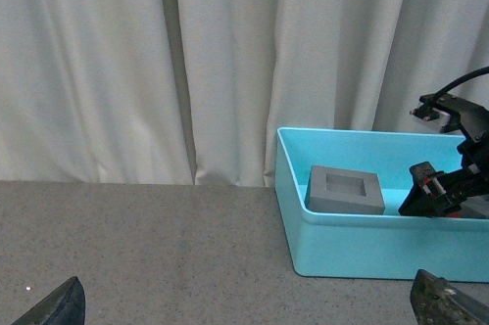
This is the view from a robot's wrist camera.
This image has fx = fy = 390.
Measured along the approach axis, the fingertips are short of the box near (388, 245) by 294 millimeters.
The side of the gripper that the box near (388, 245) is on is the right.
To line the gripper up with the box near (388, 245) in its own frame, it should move 201 millimeters right and 189 millimeters down.
